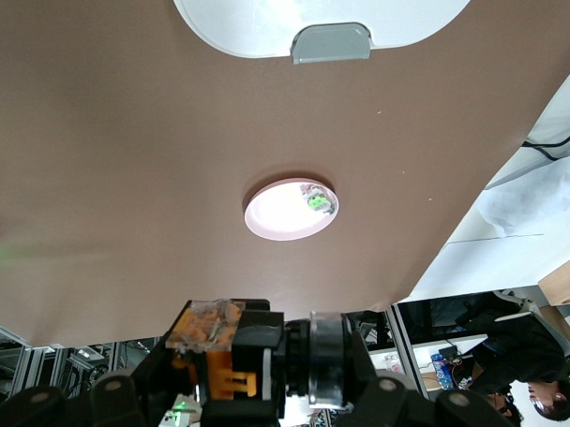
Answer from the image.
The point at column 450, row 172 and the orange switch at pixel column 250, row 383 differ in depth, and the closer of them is the orange switch at pixel column 250, row 383.
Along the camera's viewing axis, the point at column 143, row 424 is 87 mm out.
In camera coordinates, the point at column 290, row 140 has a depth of 576 mm.
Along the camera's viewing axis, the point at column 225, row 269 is 874 mm out.
